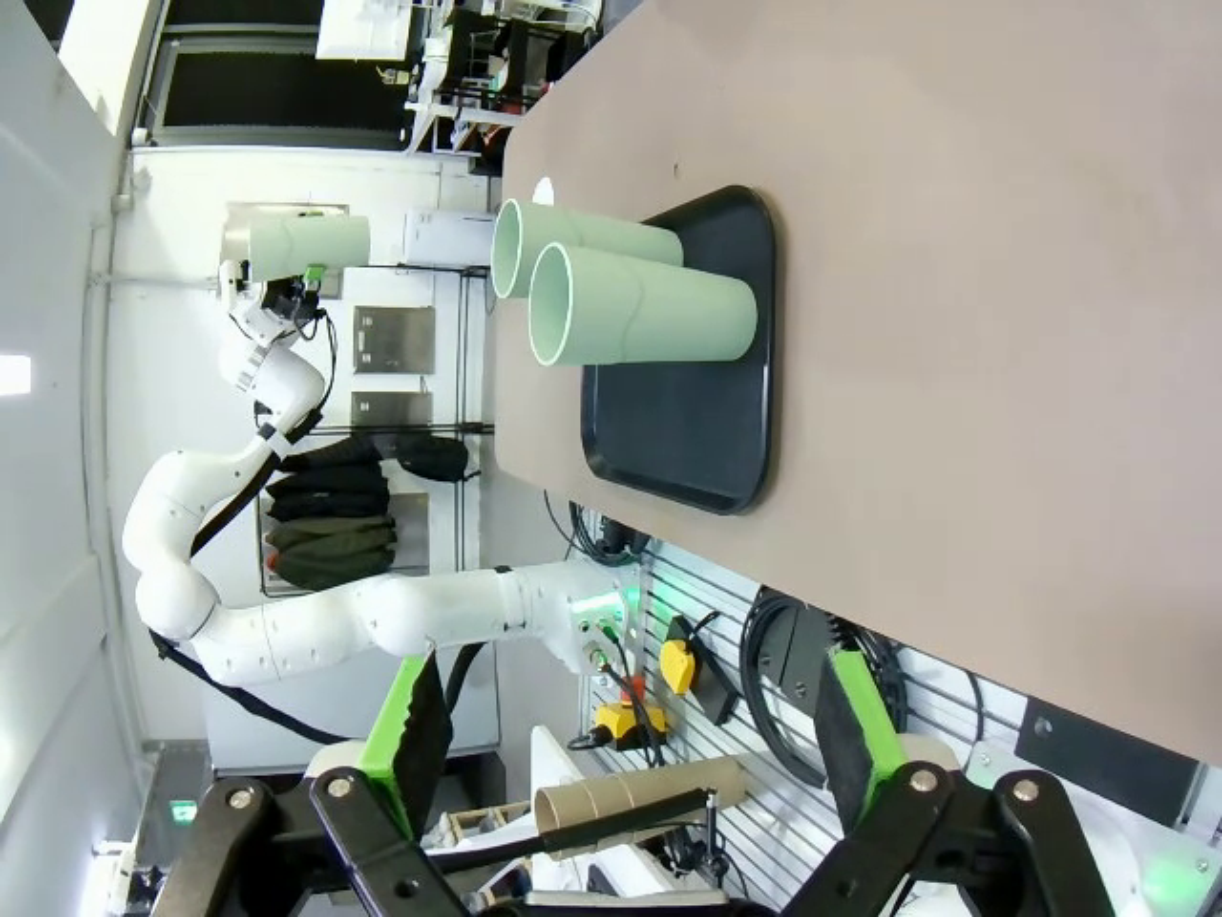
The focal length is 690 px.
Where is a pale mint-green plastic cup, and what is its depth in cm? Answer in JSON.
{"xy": [604, 306], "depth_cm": 44.9}
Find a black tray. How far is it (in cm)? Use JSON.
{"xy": [676, 430], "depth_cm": 63.3}
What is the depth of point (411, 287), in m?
4.145
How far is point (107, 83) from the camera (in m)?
2.904
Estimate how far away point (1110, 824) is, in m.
0.351
